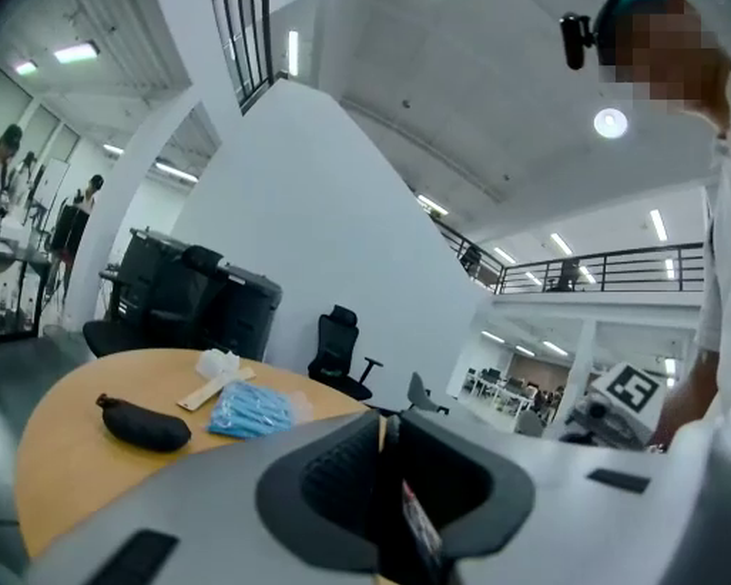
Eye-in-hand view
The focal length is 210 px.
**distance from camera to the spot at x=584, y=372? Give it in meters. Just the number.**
2.0

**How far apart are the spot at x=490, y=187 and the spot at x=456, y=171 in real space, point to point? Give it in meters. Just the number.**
1.1

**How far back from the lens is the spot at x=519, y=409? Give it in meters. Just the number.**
4.8

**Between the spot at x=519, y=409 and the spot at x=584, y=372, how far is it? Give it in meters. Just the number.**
3.9

